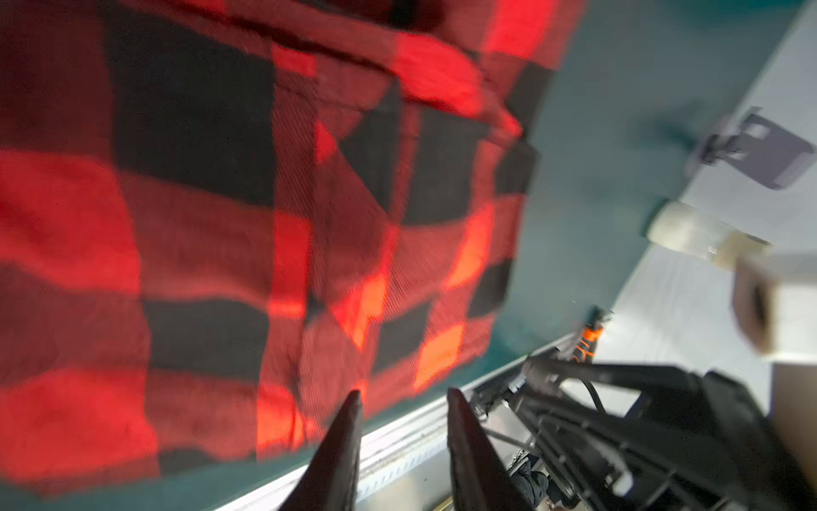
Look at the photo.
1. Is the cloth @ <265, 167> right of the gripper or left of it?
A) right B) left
B
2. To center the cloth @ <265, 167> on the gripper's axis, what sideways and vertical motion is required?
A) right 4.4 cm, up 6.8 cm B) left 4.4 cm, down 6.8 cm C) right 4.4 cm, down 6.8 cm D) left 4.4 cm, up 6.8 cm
D
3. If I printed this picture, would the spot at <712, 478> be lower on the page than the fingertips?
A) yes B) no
A
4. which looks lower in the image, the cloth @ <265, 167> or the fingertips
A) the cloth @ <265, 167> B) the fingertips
B
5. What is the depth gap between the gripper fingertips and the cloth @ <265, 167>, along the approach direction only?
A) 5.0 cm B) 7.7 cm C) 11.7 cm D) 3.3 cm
D
